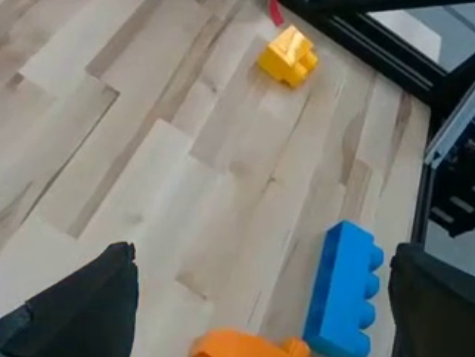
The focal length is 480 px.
**Question:** Depth estimate for the yellow plastic block seen at x=288, y=58, please. (in centimetres)
**Answer:** 56.4 cm

**Question:** How wide is the yellow plastic block seen at x=288, y=58, for grasping purposes in centimetres?
**Answer:** 5.8 cm

**Question:** For this image, determine the depth of the blue block seen at x=341, y=314. (in centimetres)
**Answer:** 43.5 cm

